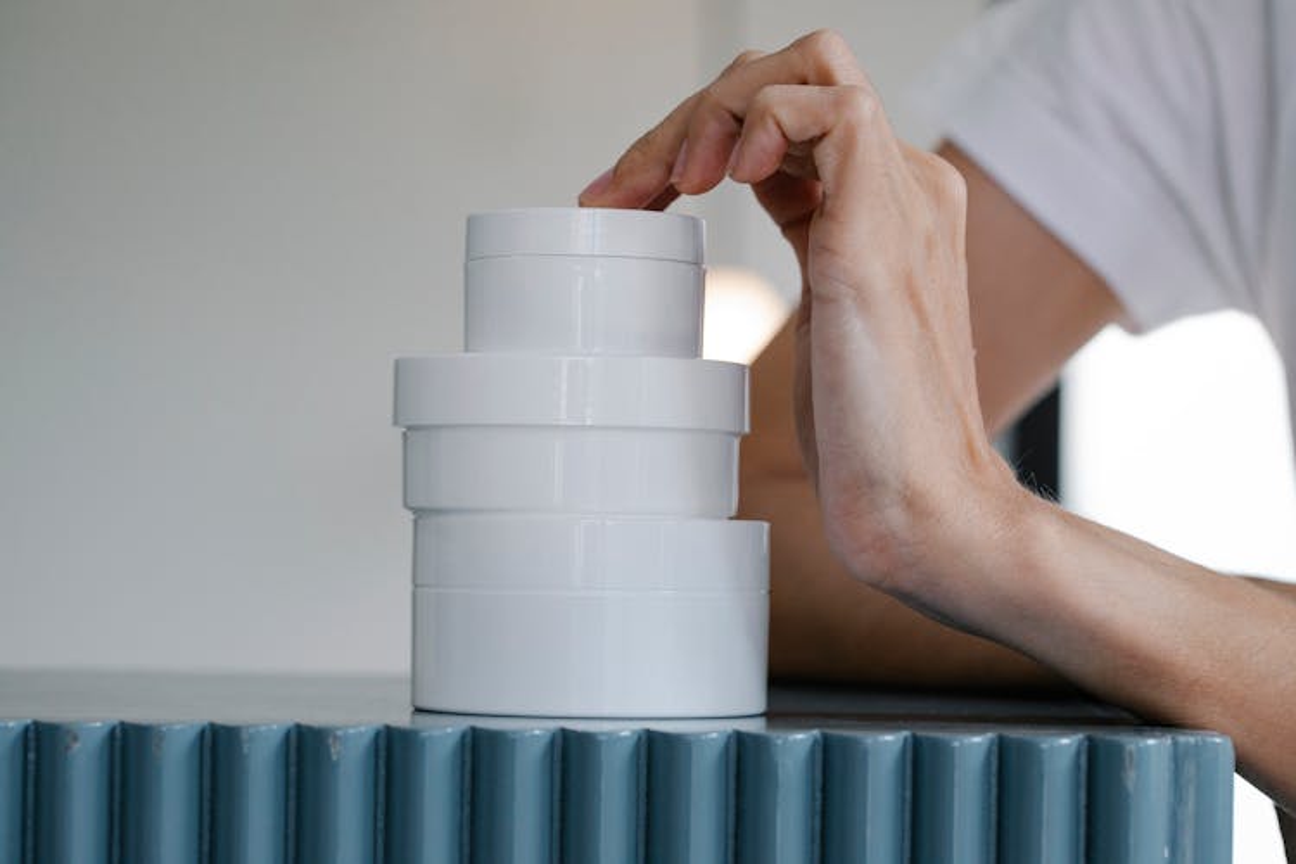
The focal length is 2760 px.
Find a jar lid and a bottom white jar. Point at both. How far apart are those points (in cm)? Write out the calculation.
Jar lid: at (590, 555), depth ≈ 71.3 cm
Bottom white jar: at (590, 654), depth ≈ 71.1 cm
Difference across the image ≈ 2.5 cm
Depth difference = 71.3 - 71.1 = 0.2 cm
Straight-line distance = √(difference across the image² + depth difference²) = √(2.5² + 0.2²) = 2.5 cm
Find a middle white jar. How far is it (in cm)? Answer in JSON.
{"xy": [572, 434], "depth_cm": 72.4}
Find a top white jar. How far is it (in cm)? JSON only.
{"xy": [584, 282], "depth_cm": 74.1}
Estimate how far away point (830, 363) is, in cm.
73.2
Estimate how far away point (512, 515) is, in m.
0.724
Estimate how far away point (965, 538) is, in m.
0.726
